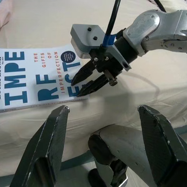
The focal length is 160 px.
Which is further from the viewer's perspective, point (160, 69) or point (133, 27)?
point (160, 69)

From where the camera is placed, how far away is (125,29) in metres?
0.278

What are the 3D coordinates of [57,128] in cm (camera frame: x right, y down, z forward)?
(-1.9, 1.8, 8.2)

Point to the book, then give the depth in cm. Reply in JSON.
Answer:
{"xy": [23, 82], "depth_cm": 30.6}

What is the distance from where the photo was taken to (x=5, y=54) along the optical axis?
32.2cm

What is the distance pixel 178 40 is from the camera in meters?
0.229

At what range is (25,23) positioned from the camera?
1.484 ft

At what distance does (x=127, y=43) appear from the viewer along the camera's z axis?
0.877ft

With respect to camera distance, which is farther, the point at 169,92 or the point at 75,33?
the point at 169,92

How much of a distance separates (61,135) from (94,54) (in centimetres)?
17.8

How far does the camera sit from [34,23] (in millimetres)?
457

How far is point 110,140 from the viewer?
1.262 ft

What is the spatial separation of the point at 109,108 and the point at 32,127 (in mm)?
157

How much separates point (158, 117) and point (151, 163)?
0.083ft

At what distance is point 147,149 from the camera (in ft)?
0.301

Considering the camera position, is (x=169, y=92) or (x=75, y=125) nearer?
(x=75, y=125)

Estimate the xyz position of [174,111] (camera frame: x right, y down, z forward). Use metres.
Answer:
(0.232, 0.051, 0.456)

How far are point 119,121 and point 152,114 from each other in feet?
0.995
